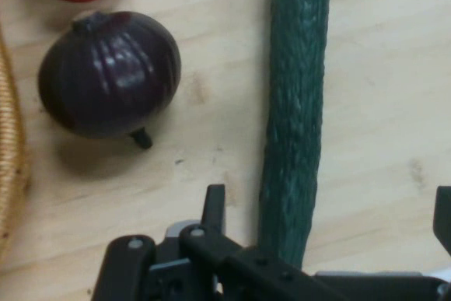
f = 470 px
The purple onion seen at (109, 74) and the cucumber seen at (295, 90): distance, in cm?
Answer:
10.8 centimeters
